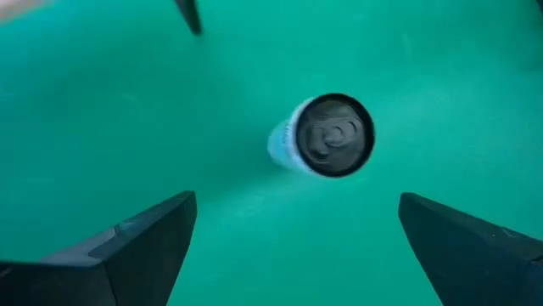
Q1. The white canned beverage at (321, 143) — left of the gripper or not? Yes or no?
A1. No

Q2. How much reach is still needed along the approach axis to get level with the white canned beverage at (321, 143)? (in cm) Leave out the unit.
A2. 8.0

